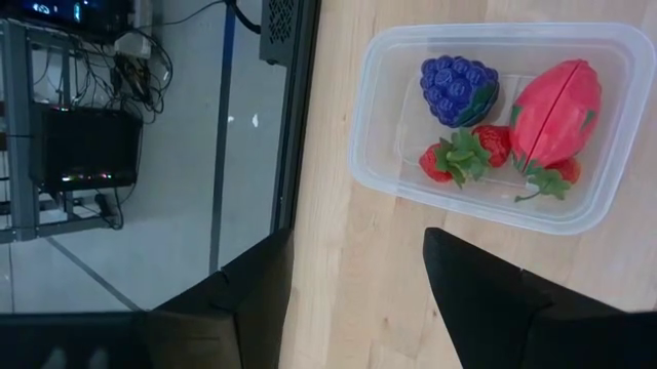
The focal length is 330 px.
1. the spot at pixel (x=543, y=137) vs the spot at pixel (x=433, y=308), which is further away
The spot at pixel (x=433, y=308).
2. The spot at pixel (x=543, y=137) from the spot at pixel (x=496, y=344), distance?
0.177 m.
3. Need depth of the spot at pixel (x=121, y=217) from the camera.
2.418 m.
